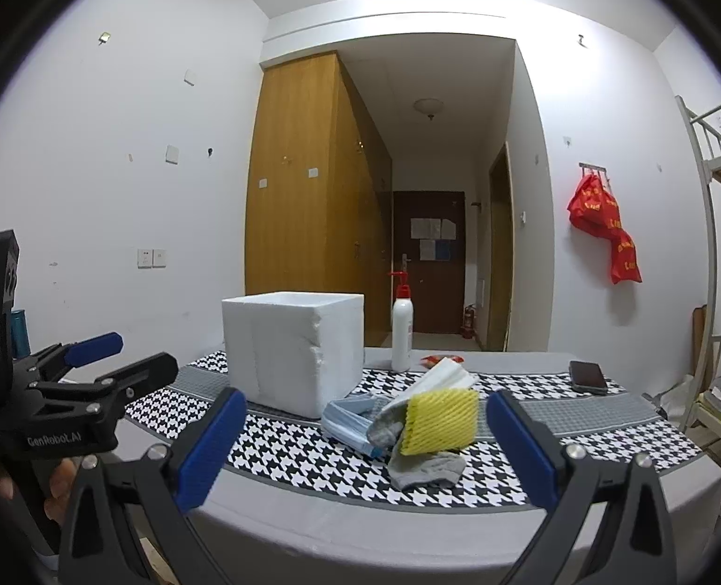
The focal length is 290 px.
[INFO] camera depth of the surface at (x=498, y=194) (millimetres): 2597
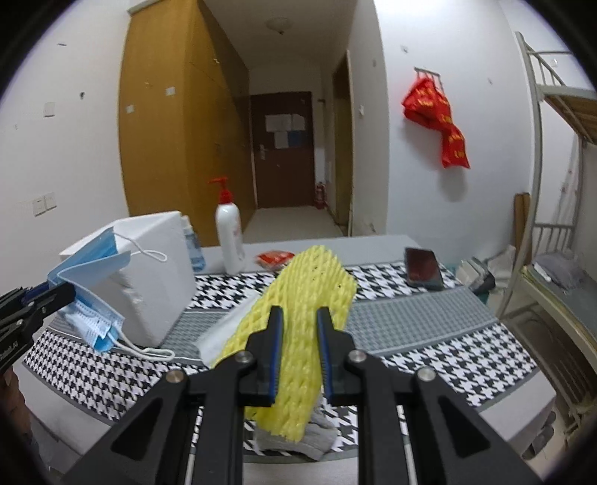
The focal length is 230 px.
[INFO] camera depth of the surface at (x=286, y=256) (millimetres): 480
